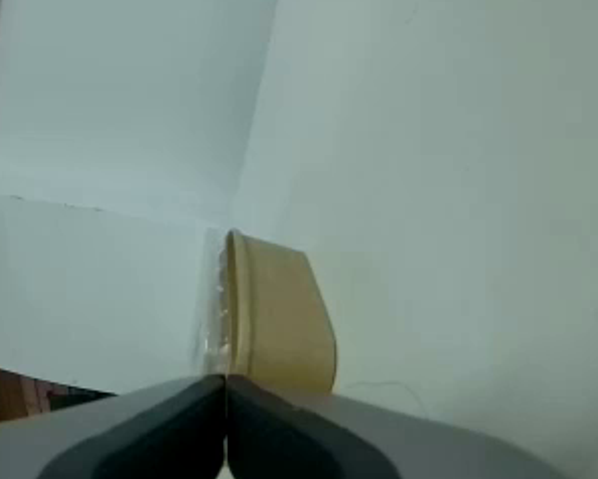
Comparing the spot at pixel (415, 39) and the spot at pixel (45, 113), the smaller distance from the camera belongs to the spot at pixel (415, 39).
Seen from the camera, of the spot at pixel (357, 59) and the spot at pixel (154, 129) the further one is the spot at pixel (154, 129).
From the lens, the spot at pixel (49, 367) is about 45.3 cm away.
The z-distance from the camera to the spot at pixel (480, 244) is 8.1 cm.
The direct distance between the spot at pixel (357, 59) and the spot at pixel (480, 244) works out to 12.7 cm.
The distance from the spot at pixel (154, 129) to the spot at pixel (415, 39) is 56.0 cm.
